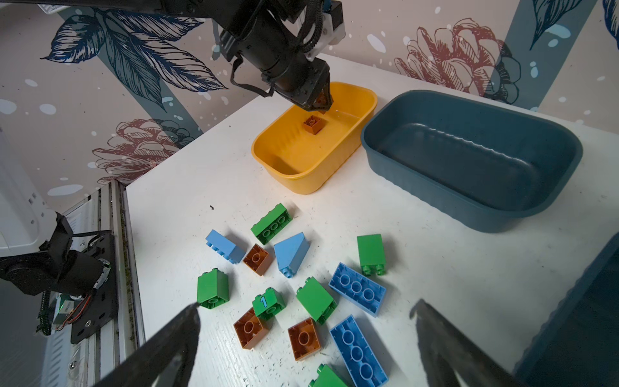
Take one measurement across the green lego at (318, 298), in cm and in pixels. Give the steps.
True size ≈ 3.2 cm
Edges: (306, 309), (326, 291)
Size in pixels = √((326 - 306)² + (309 - 291)²) = 27 px
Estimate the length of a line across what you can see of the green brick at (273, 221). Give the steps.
True size ≈ 6.3 cm
Edges: (256, 237), (286, 210)
Size in pixels = √((286 - 256)² + (237 - 210)²) = 40 px
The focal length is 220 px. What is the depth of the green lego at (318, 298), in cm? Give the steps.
Depth = focal length × true size / size in pixels = 220 × 3.2 / 27 = 26.1 cm
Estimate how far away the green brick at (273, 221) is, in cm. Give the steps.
Depth = focal length × true size / size in pixels = 220 × 6.3 / 40 = 34.6 cm
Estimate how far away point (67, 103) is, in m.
0.499
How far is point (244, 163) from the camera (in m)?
0.503
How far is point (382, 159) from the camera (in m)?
0.324
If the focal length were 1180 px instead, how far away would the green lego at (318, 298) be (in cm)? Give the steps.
Depth = focal length × true size / size in pixels = 1180 × 3.2 / 27 = 139.9 cm
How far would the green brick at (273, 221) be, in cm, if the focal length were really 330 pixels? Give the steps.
Depth = focal length × true size / size in pixels = 330 × 6.3 / 40 = 52.0 cm
